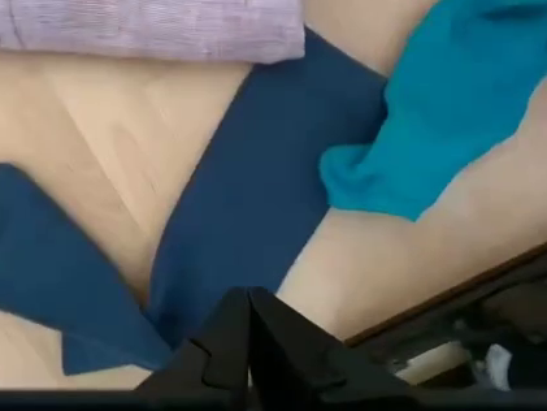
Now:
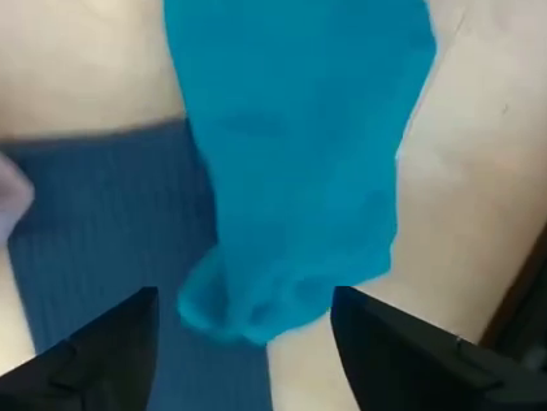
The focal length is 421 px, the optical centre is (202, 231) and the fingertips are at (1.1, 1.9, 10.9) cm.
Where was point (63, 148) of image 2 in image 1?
[326, 47]
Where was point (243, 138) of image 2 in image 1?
[412, 103]
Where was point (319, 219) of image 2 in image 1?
[412, 163]
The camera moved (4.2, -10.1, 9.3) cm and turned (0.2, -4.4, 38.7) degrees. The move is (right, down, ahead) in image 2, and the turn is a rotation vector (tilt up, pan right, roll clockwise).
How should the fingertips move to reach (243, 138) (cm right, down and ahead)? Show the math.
Same point in image 1: (412, 103)
Lens distortion: small
Without the rotation = (412, 103) rotated by (-0.2, 4.4, -38.7) degrees = (319, -16)
Parallax in y = -16 - 138 = -154 px
Pixels from centre = -16 - 231 = -247 px
Depth = (focal length · move down - pixels from centre · move ahead) / parallax = (421 · (-10.1) - (-247) · 9.3) / (-154) = (-4252.1 - (-2297.1)) / (-154) = -1955 / (-154) = 12.7 cm
Right of the camera = (x - centre x) · depth / focal length = (243 - 202) · 12.7 / 421 = 1.2 cm
Down from the camera = (y - centre y) · depth / focal length = (138 - 231) · 12.7 / 421 = -2.8 cm
Offset = (right, down, depth) - fingertips = (1.2, -2.8, 12.7) - (1.1, 1.9, 10.9) = (0.1, -4.7, 1.8) cm
Would the fingertips close on that exact spot? no
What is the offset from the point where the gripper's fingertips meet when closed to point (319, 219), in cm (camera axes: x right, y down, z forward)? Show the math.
Same point in image 1: (412, 163)
Lens distortion: small
Without the rotation = (412, 163) rotated by (-0.2, 4.4, -38.7) degrees = (358, 31)
Parallax in y = 31 - 219 = -188 px
Pixels from centre = 31 - 231 = -200 px
Depth = (focal length · move down - pixels from centre · move ahead) / parallax = (421 · (-10.1) - (-200) · 9.3) / (-188) = (-4252.1 - (-1860)) / (-188) = -2392.1 / (-188) = 12.7 cm
Right of the camera = (x - centre x) · depth / focal length = (319 - 202) · 12.7 / 421 = 3.5 cm
Down from the camera = (y - centre y) · depth / focal length = (219 - 231) · 12.7 / 421 = -0.4 cm
Offset = (right, down, depth) - fingertips = (3.5, -0.4, 12.7) - (1.1, 1.9, 10.9) = (2.4, -2.3, 1.8) cm
Would the fingertips close on that exact spot? no
